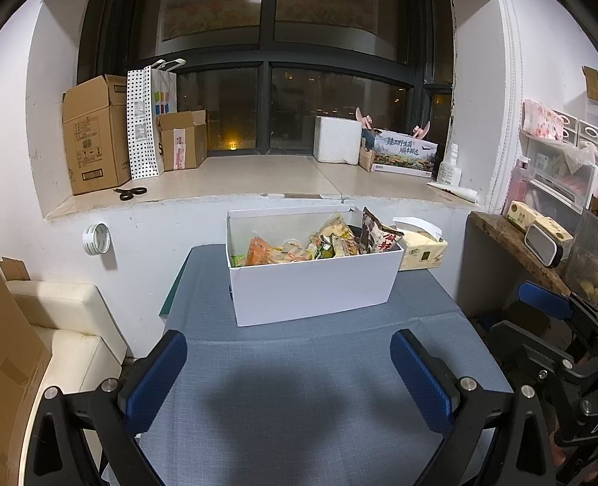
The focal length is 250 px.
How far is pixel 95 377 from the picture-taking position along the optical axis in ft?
1.58

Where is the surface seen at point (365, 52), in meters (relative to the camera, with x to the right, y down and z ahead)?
(0.298, -0.841, 0.820)

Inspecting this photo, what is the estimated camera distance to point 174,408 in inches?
9.29

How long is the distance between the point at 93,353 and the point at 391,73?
5.196ft

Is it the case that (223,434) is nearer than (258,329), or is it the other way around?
(223,434)

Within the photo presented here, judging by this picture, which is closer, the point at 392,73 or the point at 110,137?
the point at 110,137

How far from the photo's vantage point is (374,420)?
24.6 centimetres

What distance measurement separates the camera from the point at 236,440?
21.4 cm

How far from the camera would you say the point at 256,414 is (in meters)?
0.25

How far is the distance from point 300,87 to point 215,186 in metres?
0.65

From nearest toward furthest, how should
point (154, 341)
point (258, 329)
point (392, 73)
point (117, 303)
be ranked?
point (258, 329)
point (117, 303)
point (154, 341)
point (392, 73)

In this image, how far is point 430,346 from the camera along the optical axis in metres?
0.35

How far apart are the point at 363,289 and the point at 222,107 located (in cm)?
93.7

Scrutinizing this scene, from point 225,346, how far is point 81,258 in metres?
0.60

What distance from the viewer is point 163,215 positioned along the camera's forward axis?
53.7 cm

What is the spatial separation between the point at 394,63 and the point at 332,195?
0.84 metres

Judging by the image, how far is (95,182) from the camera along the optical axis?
60.2 centimetres

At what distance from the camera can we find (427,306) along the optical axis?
0.44m

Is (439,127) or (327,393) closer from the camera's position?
(327,393)

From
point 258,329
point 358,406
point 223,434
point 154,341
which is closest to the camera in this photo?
point 223,434

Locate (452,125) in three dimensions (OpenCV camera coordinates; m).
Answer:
(0.614, -0.483, 0.772)

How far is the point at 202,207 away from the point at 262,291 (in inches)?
11.94

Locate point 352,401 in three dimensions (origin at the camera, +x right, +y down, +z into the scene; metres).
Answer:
(0.073, 0.207, 0.273)
